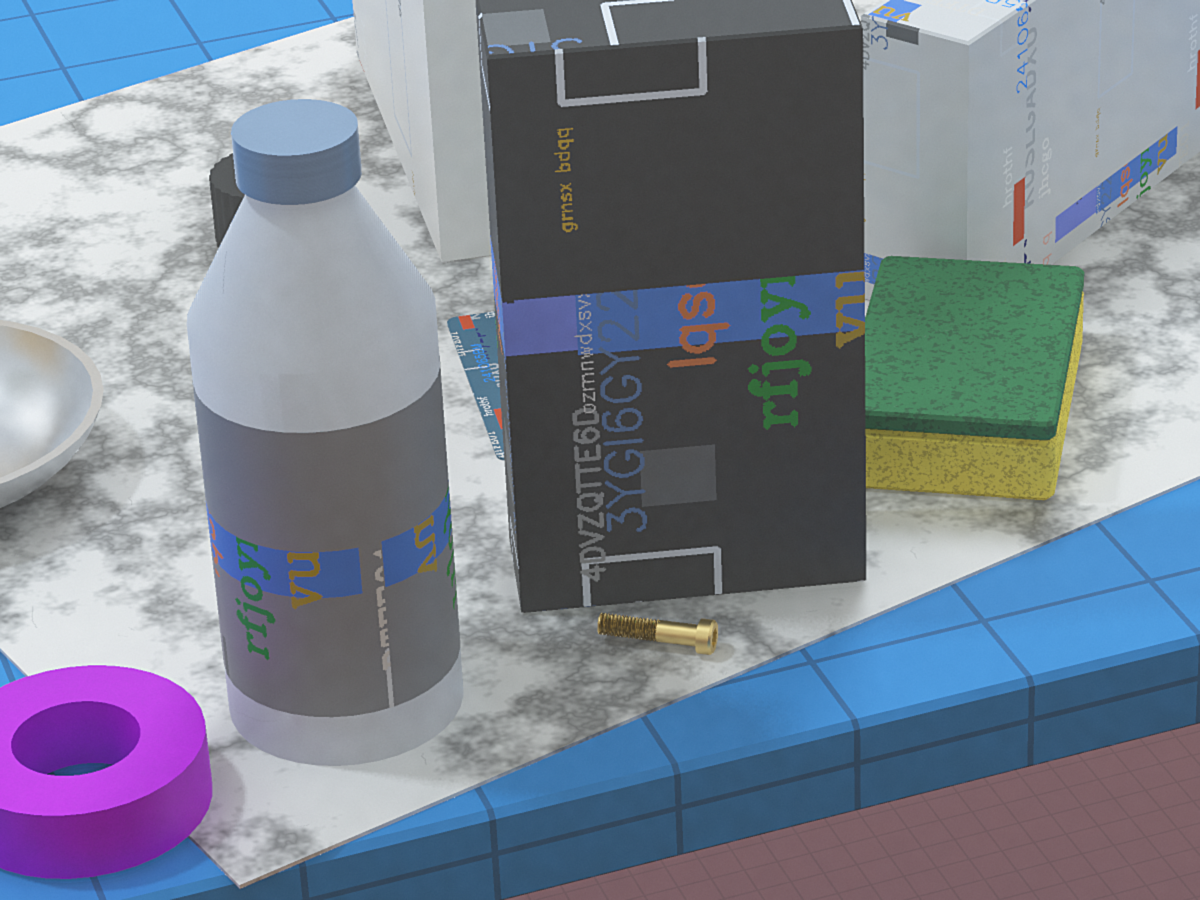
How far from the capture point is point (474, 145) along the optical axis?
46.17 inches

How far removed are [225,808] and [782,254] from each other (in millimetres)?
198

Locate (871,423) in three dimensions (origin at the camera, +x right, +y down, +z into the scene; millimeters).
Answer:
(75, -7, 1054)

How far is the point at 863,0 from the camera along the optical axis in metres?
1.346

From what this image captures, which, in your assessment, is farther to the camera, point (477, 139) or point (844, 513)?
point (477, 139)

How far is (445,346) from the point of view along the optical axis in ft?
3.760

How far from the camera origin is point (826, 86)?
0.949 m

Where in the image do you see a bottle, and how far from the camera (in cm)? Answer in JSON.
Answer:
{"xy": [324, 456], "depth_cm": 91.7}

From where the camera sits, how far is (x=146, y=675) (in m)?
0.968

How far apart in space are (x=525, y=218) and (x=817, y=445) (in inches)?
4.09

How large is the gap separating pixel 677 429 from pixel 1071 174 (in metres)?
0.225

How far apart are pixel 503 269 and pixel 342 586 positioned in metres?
0.093

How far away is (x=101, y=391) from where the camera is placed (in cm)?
108.4

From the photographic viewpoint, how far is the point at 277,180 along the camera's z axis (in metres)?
0.897

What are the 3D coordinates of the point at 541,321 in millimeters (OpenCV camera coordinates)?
(-15, -33, 975)

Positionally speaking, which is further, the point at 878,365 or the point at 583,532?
the point at 878,365

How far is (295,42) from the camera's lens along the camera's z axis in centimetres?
133.6

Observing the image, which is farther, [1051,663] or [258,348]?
[1051,663]
